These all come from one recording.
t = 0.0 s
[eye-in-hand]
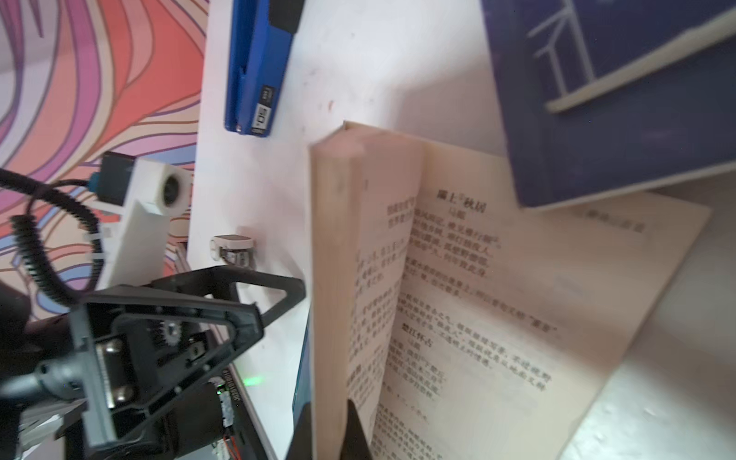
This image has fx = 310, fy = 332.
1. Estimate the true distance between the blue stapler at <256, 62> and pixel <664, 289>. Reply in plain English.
Estimated: 10.7 inches.
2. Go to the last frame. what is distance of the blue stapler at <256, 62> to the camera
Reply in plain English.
Close to 9.8 inches.
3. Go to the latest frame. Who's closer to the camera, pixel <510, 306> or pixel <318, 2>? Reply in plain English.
Pixel <510, 306>, it seems.
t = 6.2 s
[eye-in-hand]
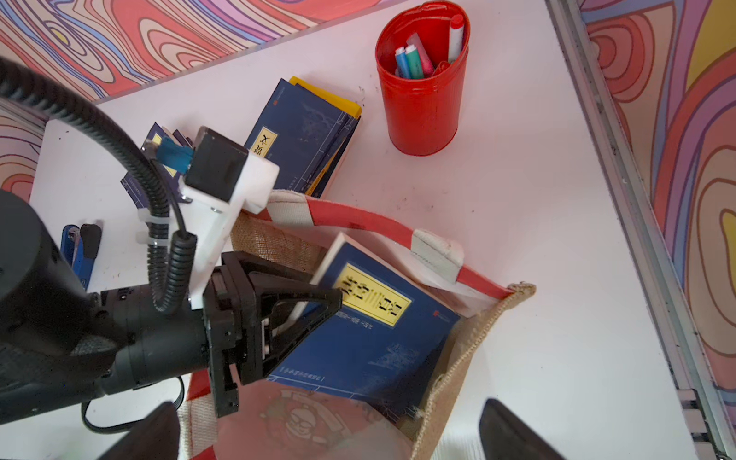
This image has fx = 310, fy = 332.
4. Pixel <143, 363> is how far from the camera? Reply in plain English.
The camera is 6.6 inches from pixel <143, 363>.
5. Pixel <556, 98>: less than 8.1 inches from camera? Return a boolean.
False
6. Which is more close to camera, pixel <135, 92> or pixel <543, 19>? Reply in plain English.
That's pixel <543, 19>.
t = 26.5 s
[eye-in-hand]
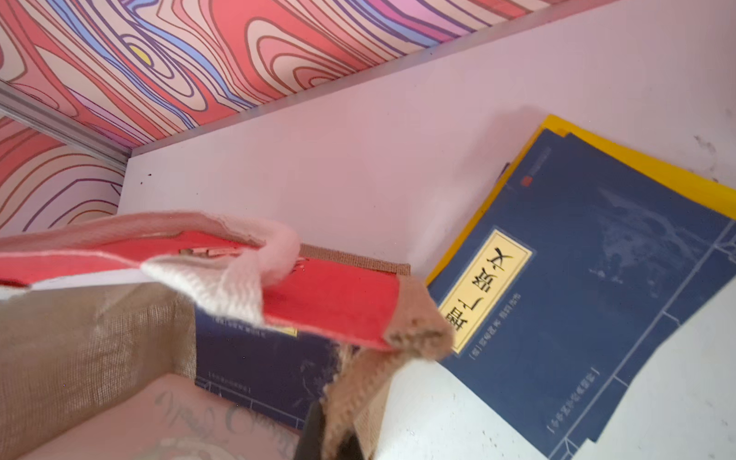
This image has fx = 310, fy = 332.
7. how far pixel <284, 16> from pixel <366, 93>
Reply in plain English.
The distance is about 5.3 inches.
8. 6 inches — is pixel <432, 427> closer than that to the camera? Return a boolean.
False
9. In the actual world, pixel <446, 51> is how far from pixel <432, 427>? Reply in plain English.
Straight line: 15.8 inches.
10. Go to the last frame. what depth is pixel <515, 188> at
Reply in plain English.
About 10.5 inches from the camera.
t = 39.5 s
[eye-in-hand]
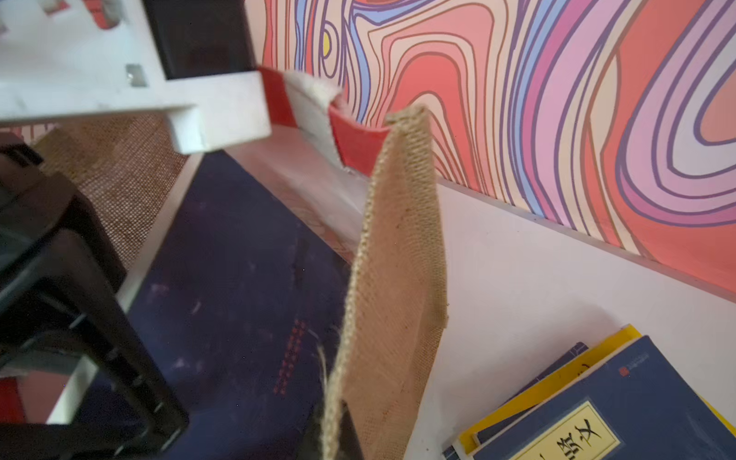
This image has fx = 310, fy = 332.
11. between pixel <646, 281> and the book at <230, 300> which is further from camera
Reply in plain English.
pixel <646, 281>
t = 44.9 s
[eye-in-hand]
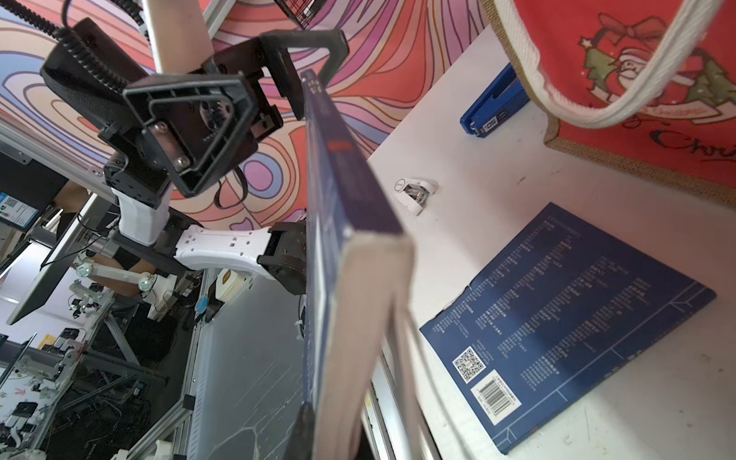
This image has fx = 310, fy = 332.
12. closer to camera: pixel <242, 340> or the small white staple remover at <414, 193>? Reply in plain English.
The small white staple remover at <414, 193>, by the look of it.
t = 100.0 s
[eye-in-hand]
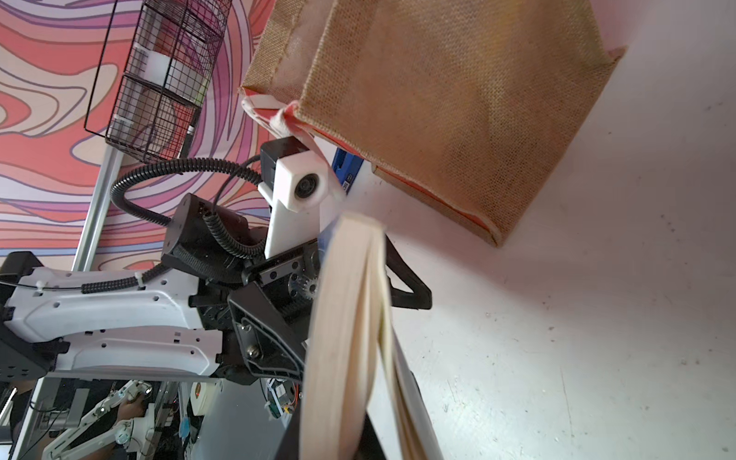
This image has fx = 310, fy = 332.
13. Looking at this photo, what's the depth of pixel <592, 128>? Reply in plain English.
Estimated at 12.1 inches.
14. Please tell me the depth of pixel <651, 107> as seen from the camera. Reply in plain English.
Looks like 11.1 inches.
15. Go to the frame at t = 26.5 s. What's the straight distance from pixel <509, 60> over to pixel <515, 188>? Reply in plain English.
About 7.1 inches.
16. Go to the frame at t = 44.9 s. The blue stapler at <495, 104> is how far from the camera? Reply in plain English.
About 18.2 inches.
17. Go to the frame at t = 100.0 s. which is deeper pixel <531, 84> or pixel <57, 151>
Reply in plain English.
That would be pixel <57, 151>.
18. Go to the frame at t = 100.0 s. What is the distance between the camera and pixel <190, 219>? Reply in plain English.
10.1 inches from the camera.
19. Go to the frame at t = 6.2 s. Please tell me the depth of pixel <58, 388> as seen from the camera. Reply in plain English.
Around 5.7 inches.
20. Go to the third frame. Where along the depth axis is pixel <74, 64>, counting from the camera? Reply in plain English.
16.9 inches from the camera.
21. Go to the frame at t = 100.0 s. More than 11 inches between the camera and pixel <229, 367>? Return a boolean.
True
